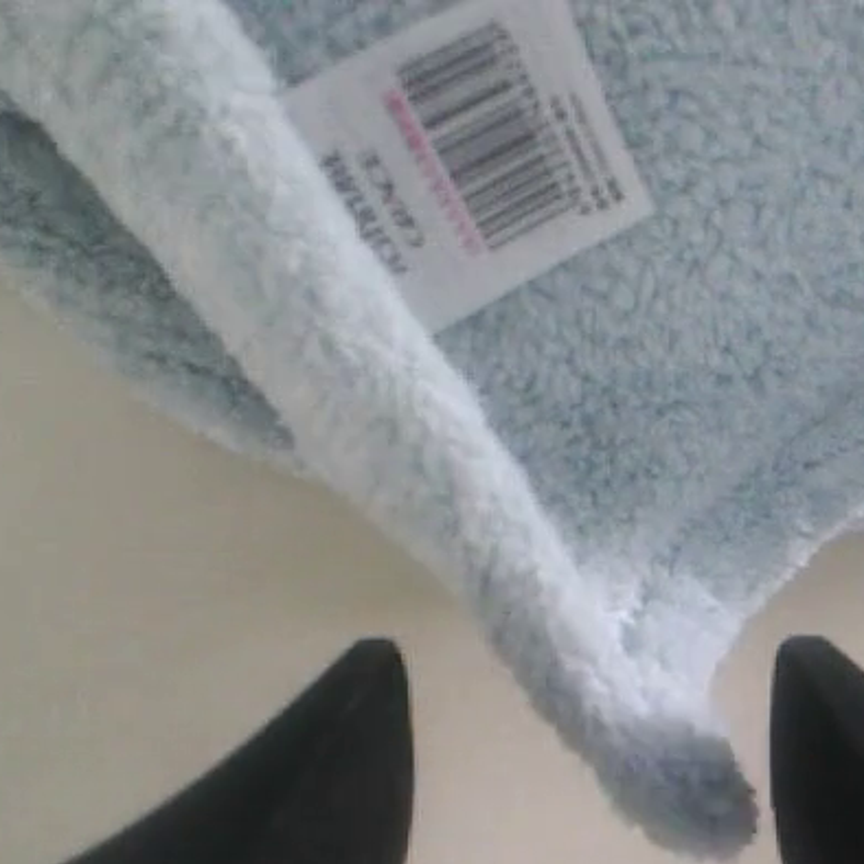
Query: Sideways move to line up with the towel at [630, 746], please.
Result: My estimate is 0.2 cm right.
Query: In the picture from the camera on the wrist, what's the up/down difference between the towel at [630, 746] and the gripper's direction line?
Result: Offset is 0.8 cm up.
